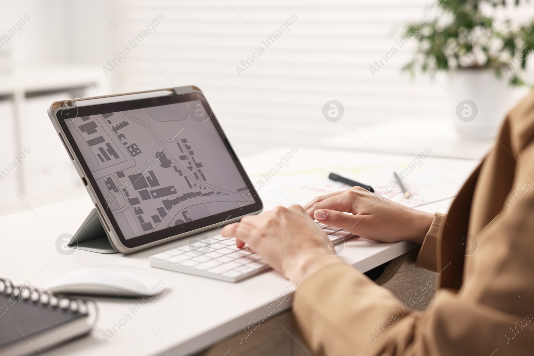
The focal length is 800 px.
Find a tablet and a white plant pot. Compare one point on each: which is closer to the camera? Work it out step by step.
Tablet: at (154, 165), depth ≈ 94.6 cm
White plant pot: at (478, 101), depth ≈ 172.2 cm
Compare the depths: 94.6 < 172.2
Closer: tablet
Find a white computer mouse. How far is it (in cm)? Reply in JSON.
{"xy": [108, 282], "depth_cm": 76.6}
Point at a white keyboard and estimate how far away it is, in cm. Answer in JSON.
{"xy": [224, 257], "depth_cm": 84.9}
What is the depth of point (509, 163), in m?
0.684
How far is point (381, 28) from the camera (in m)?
2.263
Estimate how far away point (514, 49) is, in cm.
169.2
